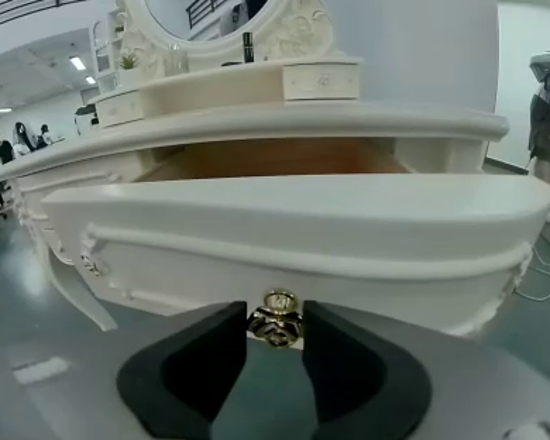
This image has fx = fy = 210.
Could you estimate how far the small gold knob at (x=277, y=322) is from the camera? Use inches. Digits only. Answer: 4.3
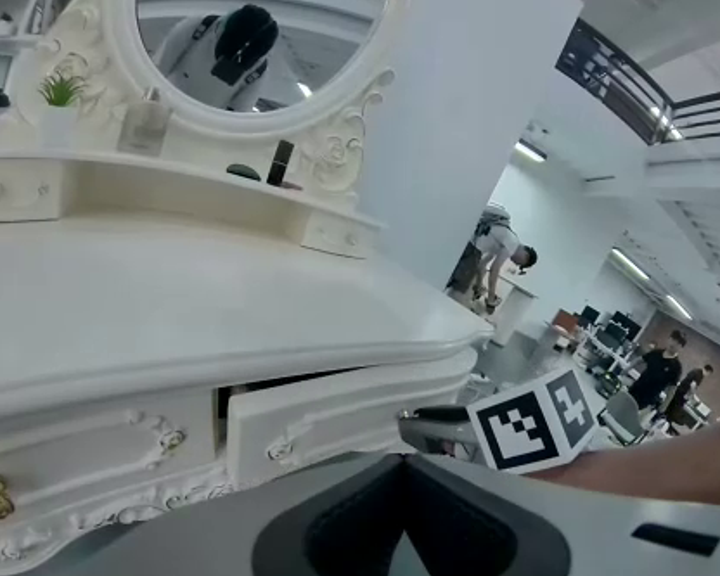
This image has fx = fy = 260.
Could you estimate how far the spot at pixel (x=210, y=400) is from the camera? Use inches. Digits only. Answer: 7.7
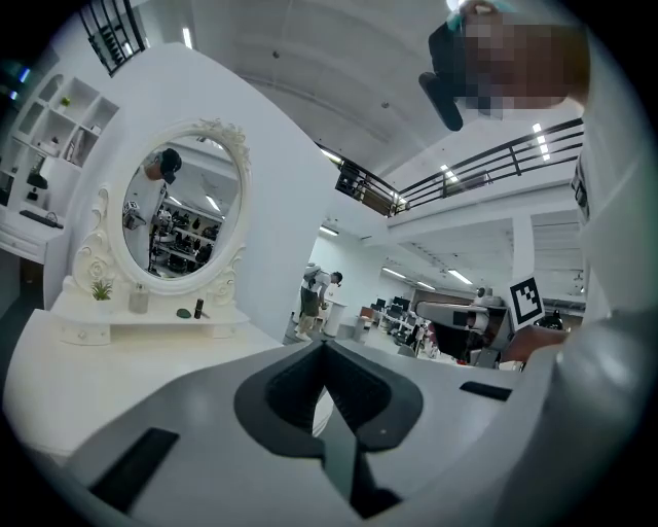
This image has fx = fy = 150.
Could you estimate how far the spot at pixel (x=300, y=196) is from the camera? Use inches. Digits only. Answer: 41.4
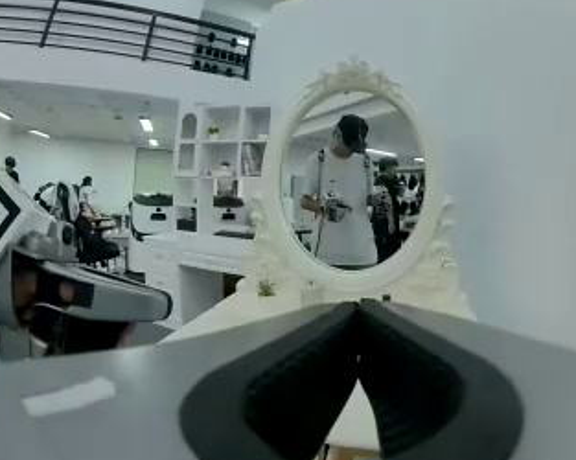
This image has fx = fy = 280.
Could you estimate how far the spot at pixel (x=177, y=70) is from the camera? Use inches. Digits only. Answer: 135.9
